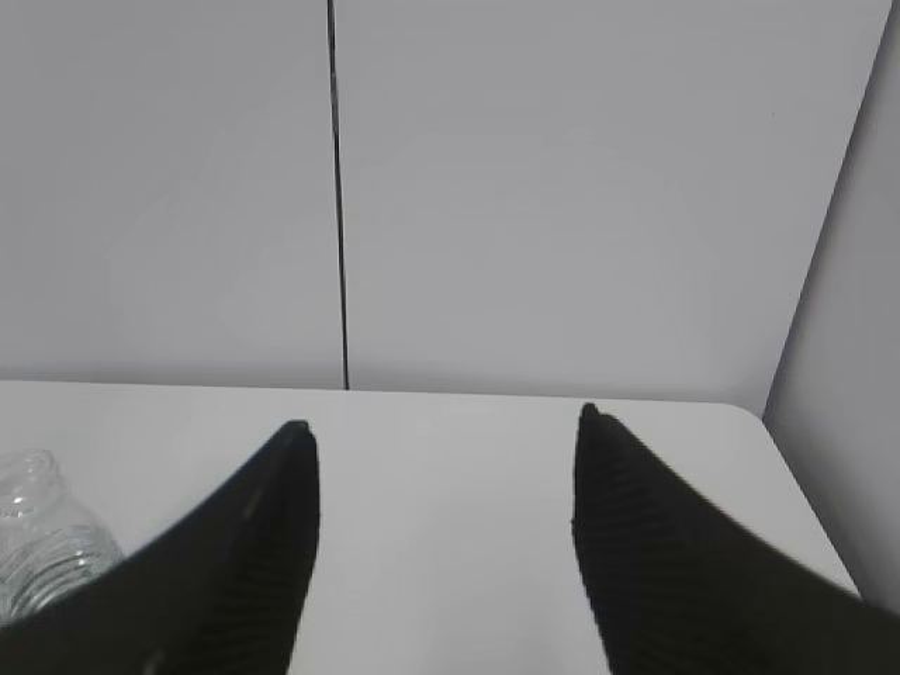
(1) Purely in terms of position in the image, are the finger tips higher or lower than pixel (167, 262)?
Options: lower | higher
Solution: lower
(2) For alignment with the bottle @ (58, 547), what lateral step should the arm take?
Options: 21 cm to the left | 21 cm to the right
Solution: 21 cm to the left
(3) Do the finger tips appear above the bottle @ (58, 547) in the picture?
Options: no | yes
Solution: yes
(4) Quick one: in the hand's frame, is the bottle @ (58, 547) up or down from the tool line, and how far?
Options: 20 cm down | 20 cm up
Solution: 20 cm down
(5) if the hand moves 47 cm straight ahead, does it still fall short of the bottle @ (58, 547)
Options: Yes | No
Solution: No
